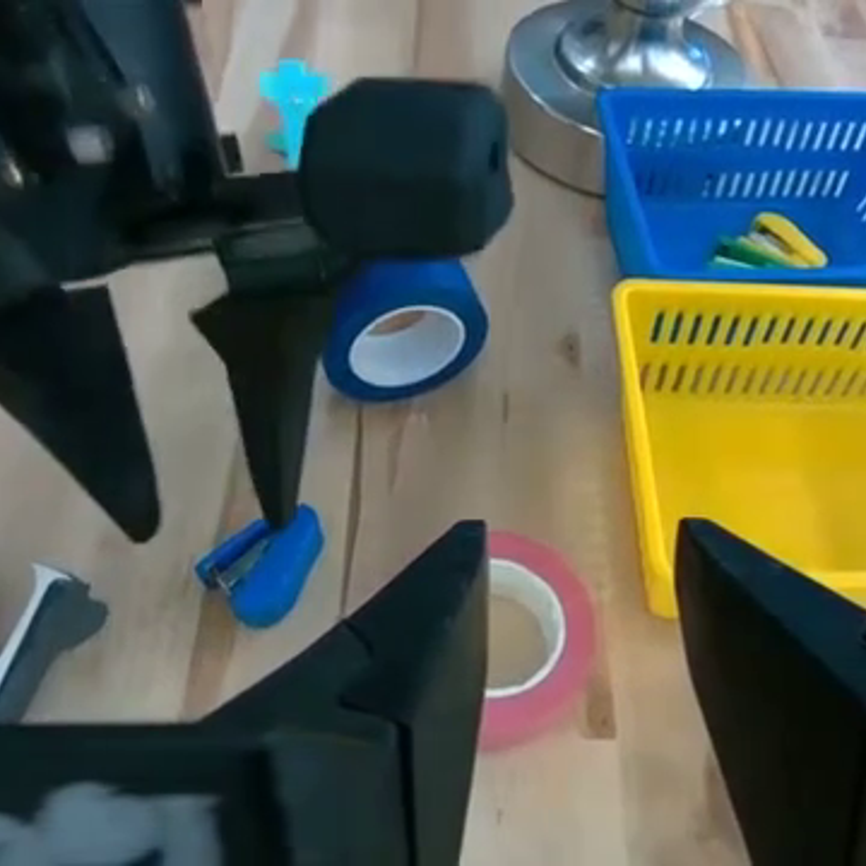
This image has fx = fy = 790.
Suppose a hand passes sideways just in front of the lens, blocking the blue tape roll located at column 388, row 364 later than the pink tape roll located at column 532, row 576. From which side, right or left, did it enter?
Right
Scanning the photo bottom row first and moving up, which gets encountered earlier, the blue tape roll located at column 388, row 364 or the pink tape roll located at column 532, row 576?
The pink tape roll
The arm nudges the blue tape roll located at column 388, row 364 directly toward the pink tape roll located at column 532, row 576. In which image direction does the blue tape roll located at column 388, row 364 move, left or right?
Right
